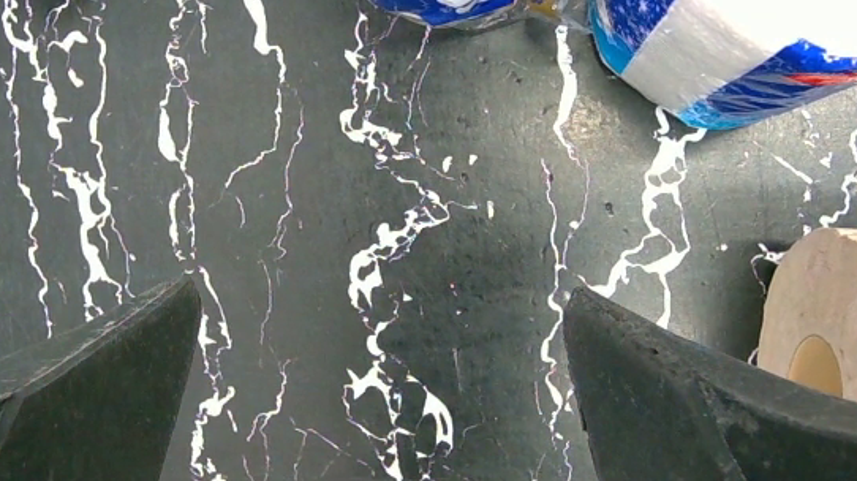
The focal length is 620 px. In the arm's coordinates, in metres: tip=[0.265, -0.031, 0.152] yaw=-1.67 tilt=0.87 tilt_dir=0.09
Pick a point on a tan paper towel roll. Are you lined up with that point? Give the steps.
Tan paper towel roll: at (830, 340)
Where the gripper would land if lowered straight down: (450, 255)
Offset right in the picture ≈ 0.132 m
Offset up in the picture ≈ -0.020 m
Picture right, in the arm's axes = (cos(yaw), sin(yaw)) = (cos(-1.67), sin(-1.67)) = (-0.099, -0.995)
Picture up, in the arm's axes = (-sin(yaw), cos(yaw)) = (0.995, -0.099)
Move = offset right × picture right + offset up × picture up = 0.132 × (-0.099, -0.995) + (-0.020) × (0.995, -0.099) = (-0.033, -0.129) m
Target = tip + move = (0.265, -0.031) + (-0.033, -0.129) = (0.232, -0.160) m
Length of the move = √((-0.033)² + (-0.129)²) = 0.133 m
Lined up (within 0.02 m)? 0.133 ≥ 0.02, so no
